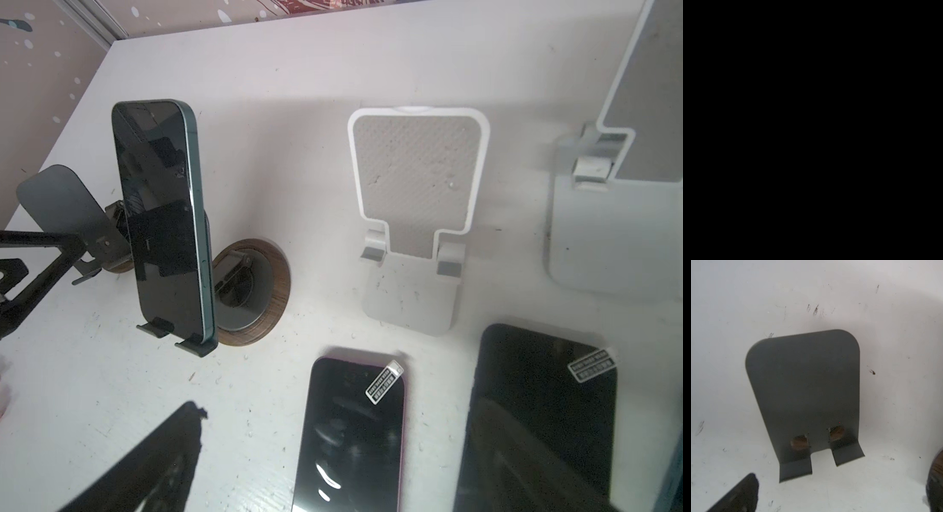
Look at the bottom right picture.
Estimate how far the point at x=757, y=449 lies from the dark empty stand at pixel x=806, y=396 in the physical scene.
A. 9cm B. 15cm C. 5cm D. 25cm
A

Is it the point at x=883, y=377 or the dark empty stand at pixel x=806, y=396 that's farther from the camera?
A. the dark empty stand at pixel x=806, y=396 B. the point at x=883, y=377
B

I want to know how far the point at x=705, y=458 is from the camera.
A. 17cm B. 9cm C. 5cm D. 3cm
A

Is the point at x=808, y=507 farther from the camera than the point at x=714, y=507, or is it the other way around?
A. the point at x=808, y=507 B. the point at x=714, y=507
A

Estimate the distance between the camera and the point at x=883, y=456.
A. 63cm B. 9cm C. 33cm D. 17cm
D

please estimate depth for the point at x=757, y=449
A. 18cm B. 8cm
A

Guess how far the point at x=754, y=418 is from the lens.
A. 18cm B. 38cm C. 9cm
A

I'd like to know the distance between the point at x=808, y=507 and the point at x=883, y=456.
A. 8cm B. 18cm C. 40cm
A

